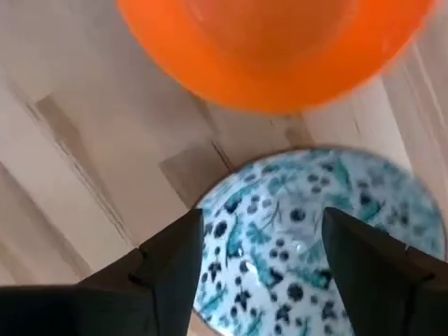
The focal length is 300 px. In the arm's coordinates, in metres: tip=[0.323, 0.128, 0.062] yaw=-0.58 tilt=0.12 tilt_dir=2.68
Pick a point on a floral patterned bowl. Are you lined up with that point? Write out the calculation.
Floral patterned bowl: at (266, 294)
Going straight down, the gripper lands at: (270, 160)
Offset right in the picture ≈ 0.001 m
Offset up in the picture ≈ -0.084 m
Picture right, in the arm's axes = (cos(yaw), sin(yaw)) = (cos(-0.58), sin(-0.58)) = (0.836, -0.548)
Picture up, in the arm's axes = (-sin(yaw), cos(yaw)) = (0.548, 0.836)
Move = offset right · picture right + offset up · picture up = 0.001 · (0.836, -0.548) + (-0.084) · (0.548, 0.836) = (-0.045, -0.071) m
New position = tip + move = (0.323, 0.128) + (-0.045, -0.071) = (0.278, 0.057) m
Length of the move = √((-0.045)² + (-0.071)²) = 0.084 m
Lined up (within 0.02 m)? 0.084 ≥ 0.02, so no
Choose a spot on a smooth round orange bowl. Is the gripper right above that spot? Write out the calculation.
Smooth round orange bowl: at (266, 56)
Going straight down, the gripper lands at: (270, 160)
Offset right in the picture ≈ -0.005 m
Offset up in the picture ≈ 0.054 m
Picture right, in the arm's axes = (cos(yaw), sin(yaw)) = (cos(-0.58), sin(-0.58)) = (0.836, -0.548)
Picture up, in the arm's axes = (-sin(yaw), cos(yaw)) = (0.548, 0.836)
Move = offset right · picture right + offset up · picture up = -0.005 · (0.836, -0.548) + 0.054 · (0.548, 0.836) = (0.025, 0.048) m
New position = tip + move = (0.323, 0.128) + (0.025, 0.048) = (0.348, 0.176) m
Length of the move = √(0.025² + 0.048²) = 0.054 m
Lined up (within 0.02 m)? 0.054 ≥ 0.02, so no
